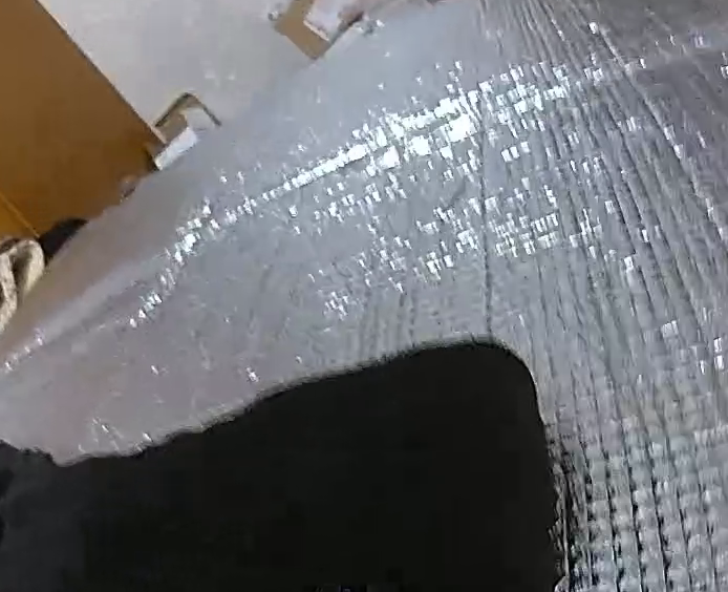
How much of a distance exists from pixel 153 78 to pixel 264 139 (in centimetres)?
126.6

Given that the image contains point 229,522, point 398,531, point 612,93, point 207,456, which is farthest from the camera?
point 612,93

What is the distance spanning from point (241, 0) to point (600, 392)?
1.52 m

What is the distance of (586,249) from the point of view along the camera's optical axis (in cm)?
19.4

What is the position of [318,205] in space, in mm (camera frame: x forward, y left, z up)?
(339, 24, 48)

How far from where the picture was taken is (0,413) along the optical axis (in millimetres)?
444

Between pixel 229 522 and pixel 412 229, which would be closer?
pixel 229 522

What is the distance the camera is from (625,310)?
0.546 feet

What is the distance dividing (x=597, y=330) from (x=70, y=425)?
28.5 cm

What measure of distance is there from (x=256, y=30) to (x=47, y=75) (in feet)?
1.71

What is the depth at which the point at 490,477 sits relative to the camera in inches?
5.03

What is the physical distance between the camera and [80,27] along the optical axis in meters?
1.50

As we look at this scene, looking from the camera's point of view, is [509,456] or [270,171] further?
[270,171]

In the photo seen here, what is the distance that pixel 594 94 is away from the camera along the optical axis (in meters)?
0.27

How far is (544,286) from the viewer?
0.19 meters

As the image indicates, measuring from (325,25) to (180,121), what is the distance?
49.6cm

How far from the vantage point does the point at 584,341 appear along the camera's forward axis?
0.17 metres

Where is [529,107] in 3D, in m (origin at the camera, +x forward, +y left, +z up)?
(0.291, -0.076, 0.091)

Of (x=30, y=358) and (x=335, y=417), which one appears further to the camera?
(x=30, y=358)

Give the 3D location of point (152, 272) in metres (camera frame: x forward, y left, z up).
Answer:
(0.427, 0.143, 0.020)

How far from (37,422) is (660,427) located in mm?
363

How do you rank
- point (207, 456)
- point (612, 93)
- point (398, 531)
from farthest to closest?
point (612, 93) > point (207, 456) > point (398, 531)

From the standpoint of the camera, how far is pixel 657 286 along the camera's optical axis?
166mm
